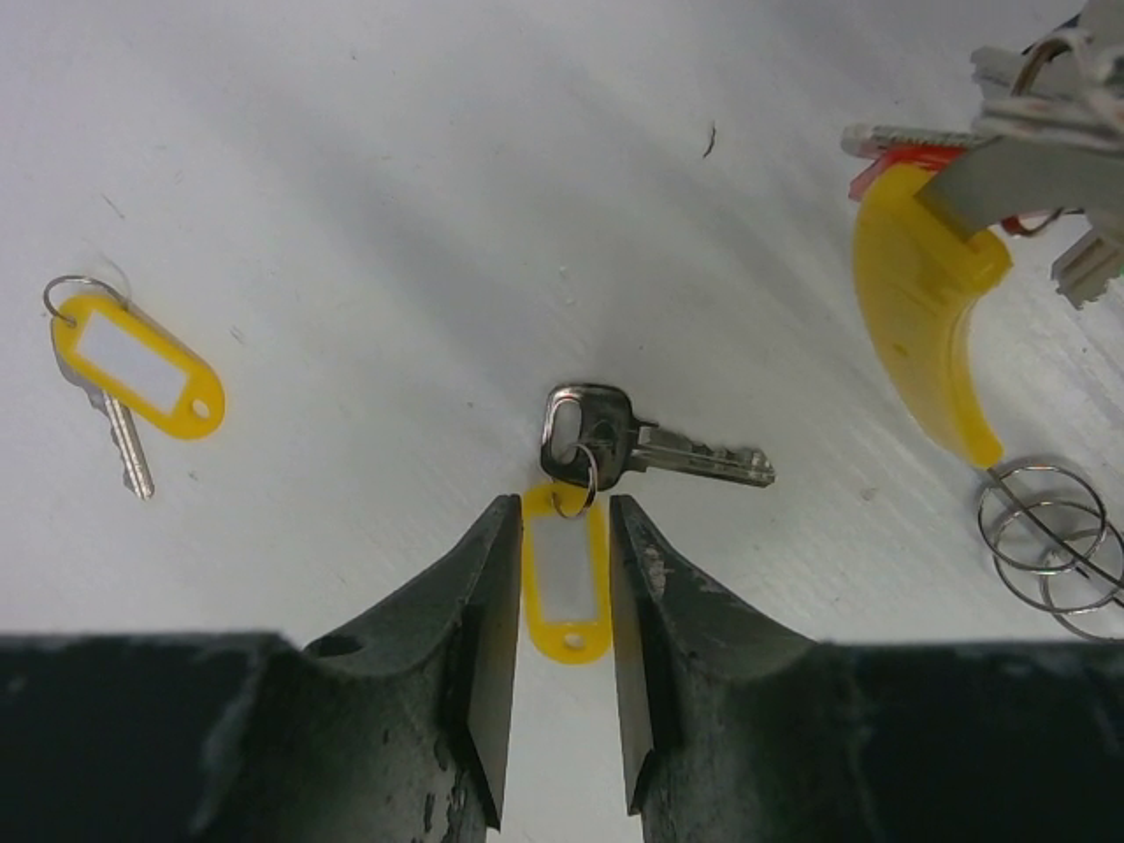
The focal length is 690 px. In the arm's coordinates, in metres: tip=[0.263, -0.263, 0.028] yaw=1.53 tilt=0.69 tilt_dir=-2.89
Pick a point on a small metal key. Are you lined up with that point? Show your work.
Small metal key: pixel (654, 441)
Spot straight below the gripper: (572, 493)
Gap right in the picture ≈ 0.019 m
Gap up in the picture ≈ 0.014 m
Picture right, in the arm's axes = (cos(yaw), sin(yaw)) = (cos(1.53), sin(1.53)) = (0.041, 0.999)
Picture up, in the arm's axes = (-sin(yaw), cos(yaw)) = (-0.999, 0.041)
Move = gap right × picture right + gap up × picture up = 0.019 × (0.041, 0.999) + 0.014 × (-0.999, 0.041) = (-0.013, 0.020) m
New position = tip + move = (0.263, -0.263) + (-0.013, 0.020) = (0.250, -0.243) m
Distance to move = √((-0.013)² + 0.020²) = 0.024 m
Lined up (within 0.02 m)? 0.024 ≥ 0.02, so no
